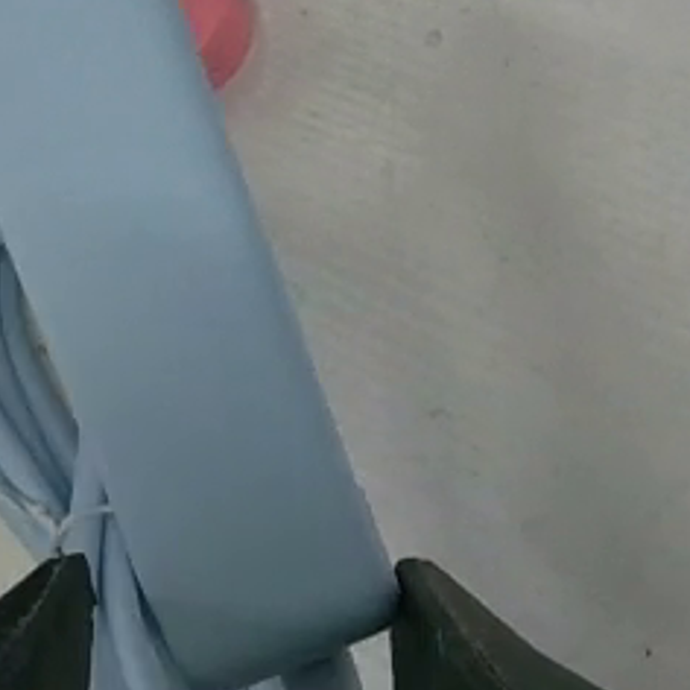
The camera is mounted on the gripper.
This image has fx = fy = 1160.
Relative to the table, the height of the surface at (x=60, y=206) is 123mm.
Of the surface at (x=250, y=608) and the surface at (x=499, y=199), the surface at (x=250, y=608) is higher.
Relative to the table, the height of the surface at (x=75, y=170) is 123mm.
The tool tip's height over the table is 94mm.
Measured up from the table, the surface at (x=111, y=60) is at 124mm.
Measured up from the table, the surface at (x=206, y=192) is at 116mm.
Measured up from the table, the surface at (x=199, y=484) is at 111mm.
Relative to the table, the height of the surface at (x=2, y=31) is 128mm.
